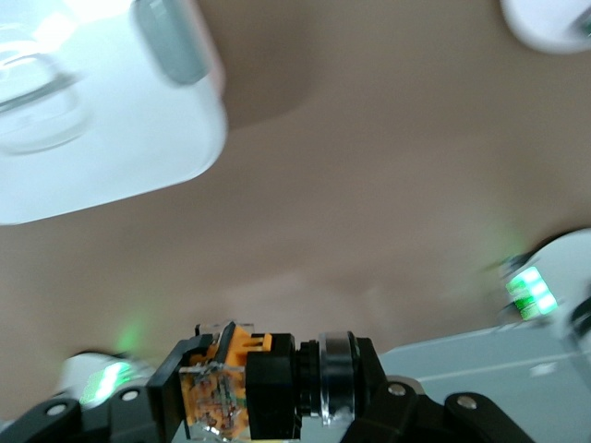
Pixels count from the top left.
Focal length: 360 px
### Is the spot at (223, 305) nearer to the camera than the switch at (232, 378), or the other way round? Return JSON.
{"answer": "switch at (232, 378)"}

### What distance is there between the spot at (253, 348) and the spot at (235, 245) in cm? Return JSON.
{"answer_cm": 49.0}

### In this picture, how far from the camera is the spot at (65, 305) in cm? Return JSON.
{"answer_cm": 75.1}

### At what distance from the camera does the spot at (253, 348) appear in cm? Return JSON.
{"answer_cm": 13.6}

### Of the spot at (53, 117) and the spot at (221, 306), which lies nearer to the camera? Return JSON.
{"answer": "spot at (53, 117)"}

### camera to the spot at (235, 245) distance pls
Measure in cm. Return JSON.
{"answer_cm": 61.7}

